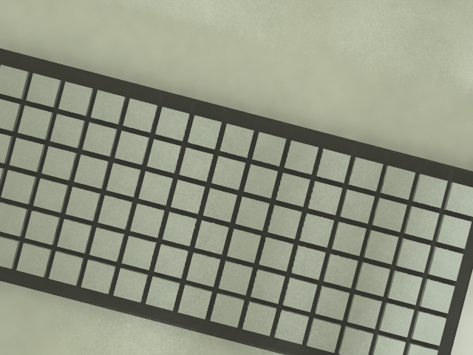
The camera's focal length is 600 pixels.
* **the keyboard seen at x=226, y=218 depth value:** 34 centimeters
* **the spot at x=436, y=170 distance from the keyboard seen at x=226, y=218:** 12 centimeters
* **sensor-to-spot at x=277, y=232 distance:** 34 centimeters
